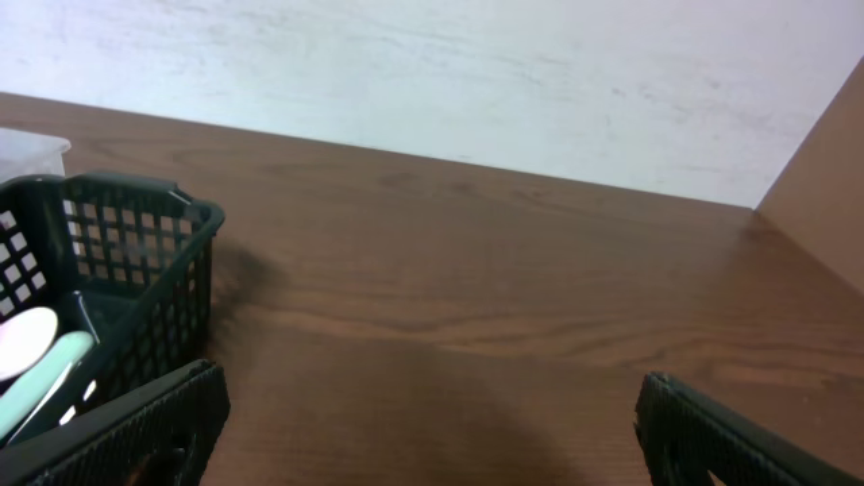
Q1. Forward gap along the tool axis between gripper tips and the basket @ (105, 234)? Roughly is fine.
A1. 19 cm

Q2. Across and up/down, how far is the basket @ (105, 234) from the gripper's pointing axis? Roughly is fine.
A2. 21 cm to the left / 4 cm down

